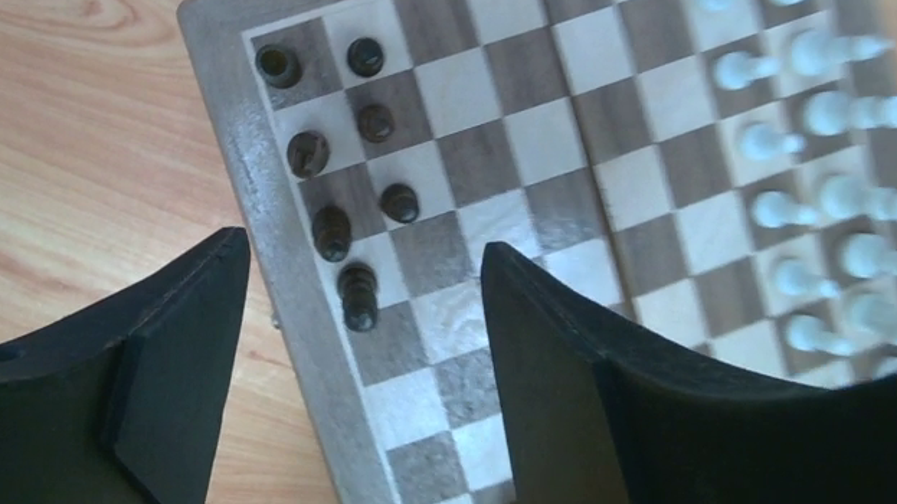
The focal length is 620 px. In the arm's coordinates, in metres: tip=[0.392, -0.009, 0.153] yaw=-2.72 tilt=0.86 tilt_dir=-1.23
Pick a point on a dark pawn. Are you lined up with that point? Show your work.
Dark pawn: pixel (356, 281)
Spot straight below the gripper: (341, 213)
Error right in the image ≈ 0.007 m
Error up in the image ≈ -0.027 m
Image right, in the arm's axes = (cos(yaw), sin(yaw)) = (cos(-2.72), sin(-2.72)) = (-0.912, -0.409)
Image up, in the arm's axes = (-sin(yaw), cos(yaw)) = (0.409, -0.912)
Move = error right × image right + error up × image up = 0.007 × (-0.912, -0.409) + (-0.027) × (0.409, -0.912) = (-0.017, 0.022) m
Goal = tip + move = (0.392, -0.009) + (-0.017, 0.022) = (0.375, 0.013) m
Length of the move = √((-0.017)² + 0.022²) = 0.028 m
Lined up (within 0.02 m)? 0.028 ≥ 0.02, so no
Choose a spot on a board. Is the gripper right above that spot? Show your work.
Board: pixel (559, 147)
Spot straight below the gripper: (341, 213)
Error right in the image ≈ 0.091 m
Error up in the image ≈ 0.029 m
Image right, in the arm's axes = (cos(yaw), sin(yaw)) = (cos(-2.72), sin(-2.72)) = (-0.912, -0.409)
Image up, in the arm's axes = (-sin(yaw), cos(yaw)) = (0.409, -0.912)
Move = error right × image right + error up × image up = 0.091 × (-0.912, -0.409) + 0.029 × (0.409, -0.912) = (-0.071, -0.064) m
Goal = tip + move = (0.392, -0.009) + (-0.071, -0.064) = (0.321, -0.073) m
Length of the move = √((-0.071)² + (-0.064)²) = 0.096 m
Lined up (within 0.02 m)? 0.096 ≥ 0.02, so no
